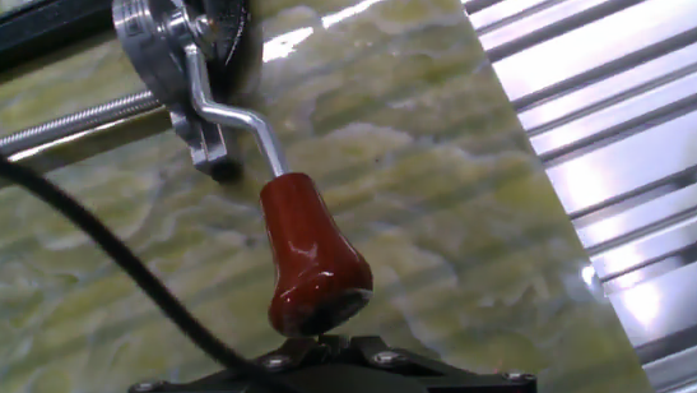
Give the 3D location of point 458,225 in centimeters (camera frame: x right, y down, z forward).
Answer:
(6.7, 1.7, 35.1)

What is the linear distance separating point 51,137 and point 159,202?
89 mm

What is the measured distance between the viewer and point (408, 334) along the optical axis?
0.336m

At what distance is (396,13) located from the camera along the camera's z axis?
40.4 cm

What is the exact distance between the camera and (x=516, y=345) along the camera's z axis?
324 mm

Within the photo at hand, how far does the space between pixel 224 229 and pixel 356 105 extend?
4.74 inches

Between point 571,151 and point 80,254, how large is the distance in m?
0.327

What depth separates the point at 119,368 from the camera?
0.362 m

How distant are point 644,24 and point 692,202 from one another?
11.9 centimetres

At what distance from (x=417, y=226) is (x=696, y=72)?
0.640ft

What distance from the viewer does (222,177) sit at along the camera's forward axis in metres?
0.384

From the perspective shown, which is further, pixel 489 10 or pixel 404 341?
pixel 489 10

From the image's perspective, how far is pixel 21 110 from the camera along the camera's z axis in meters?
0.440

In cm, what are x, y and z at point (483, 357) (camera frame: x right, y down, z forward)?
(7.5, 9.0, 32.5)

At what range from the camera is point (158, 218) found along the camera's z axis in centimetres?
38.9

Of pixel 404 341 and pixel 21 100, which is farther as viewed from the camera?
pixel 21 100

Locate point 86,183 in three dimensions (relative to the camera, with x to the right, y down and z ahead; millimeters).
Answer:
(-187, -10, 409)

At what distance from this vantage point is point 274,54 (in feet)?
1.354

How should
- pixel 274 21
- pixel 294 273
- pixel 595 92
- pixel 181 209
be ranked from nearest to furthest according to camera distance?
1. pixel 294 273
2. pixel 595 92
3. pixel 181 209
4. pixel 274 21

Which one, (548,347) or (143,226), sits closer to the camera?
(548,347)

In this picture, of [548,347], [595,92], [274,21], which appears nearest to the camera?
[548,347]

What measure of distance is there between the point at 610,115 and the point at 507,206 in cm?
8.6

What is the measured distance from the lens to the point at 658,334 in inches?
12.38
